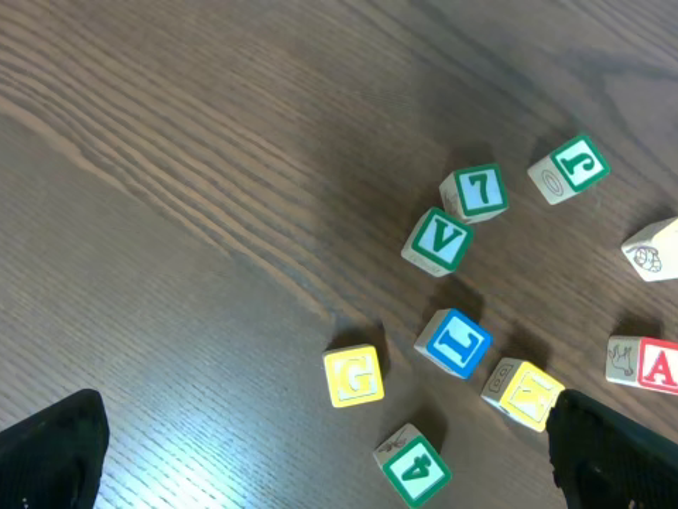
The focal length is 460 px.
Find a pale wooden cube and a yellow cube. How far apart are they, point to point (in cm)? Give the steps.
Pale wooden cube: at (667, 249), depth ≈ 28.0 cm
Yellow cube: at (351, 362), depth ≈ 26.3 cm
Difference across the image ≈ 20.7 cm
Depth difference = 28.0 − 26.3 = 1.7 cm
Total distance = √(difference across the image² + depth difference²) = √(20.7² + 1.7²) = 20.8 cm
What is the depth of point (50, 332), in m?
0.288
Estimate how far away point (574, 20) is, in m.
0.335
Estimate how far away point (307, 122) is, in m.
0.315
